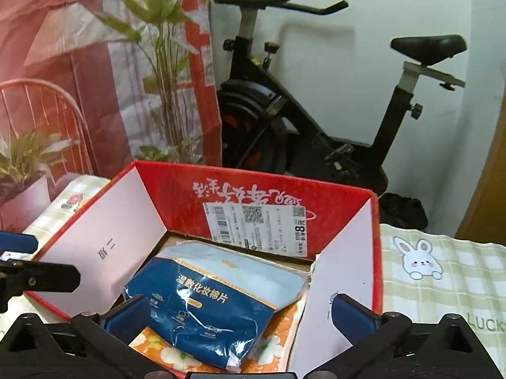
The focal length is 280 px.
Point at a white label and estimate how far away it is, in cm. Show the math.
Position in the image: (267, 228)
Endpoints: (209, 227), (306, 231)
Size in pixels = sqrt((306 - 209)^2 + (231 - 227)^2) = 97 px
Actual size: about 12.9 cm
Depth = focal length * actual size / size in pixels = 280 * 12.9 / 97 = 37.2 cm
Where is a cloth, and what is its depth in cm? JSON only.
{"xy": [433, 277], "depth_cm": 33.1}
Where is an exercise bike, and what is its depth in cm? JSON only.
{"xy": [269, 134], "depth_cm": 102.6}
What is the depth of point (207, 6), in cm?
71.0
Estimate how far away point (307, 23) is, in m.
0.910
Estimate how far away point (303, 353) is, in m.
0.229
